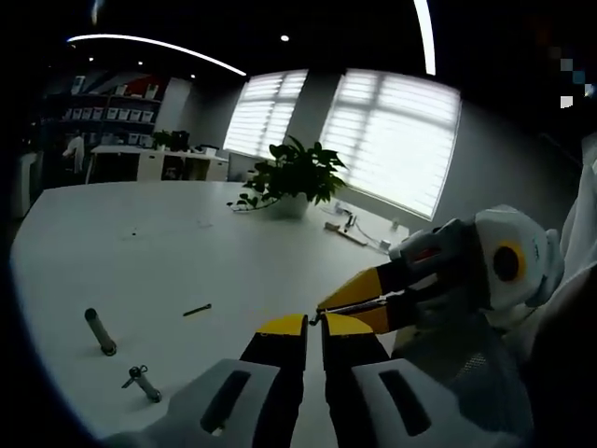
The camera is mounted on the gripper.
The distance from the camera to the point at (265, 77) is 303.0cm.
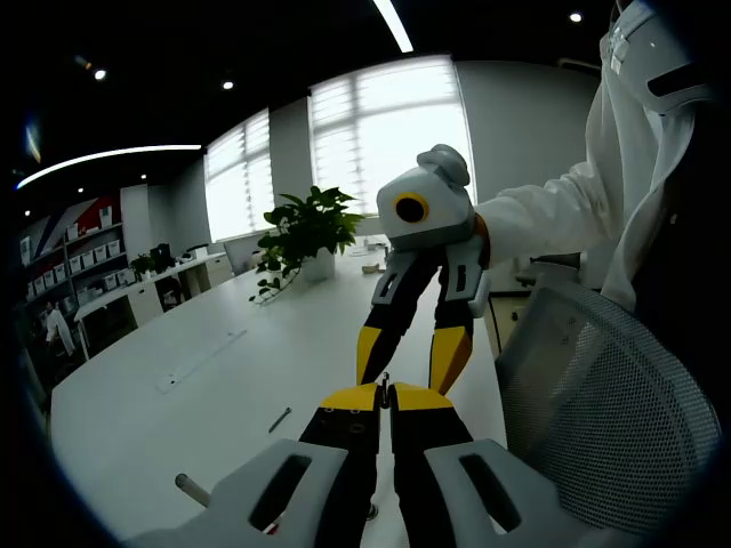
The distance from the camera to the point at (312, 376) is 37.2cm.
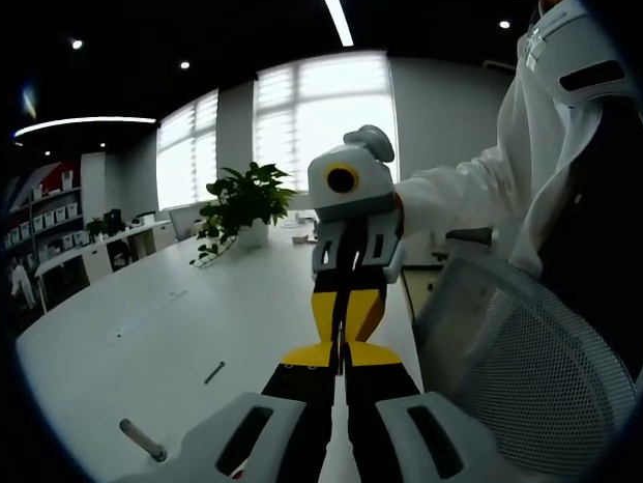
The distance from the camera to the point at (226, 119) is 249.3cm.
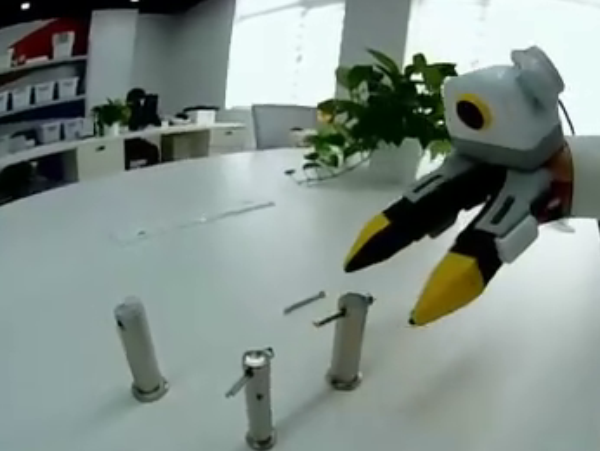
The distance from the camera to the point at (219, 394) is 22.3cm.
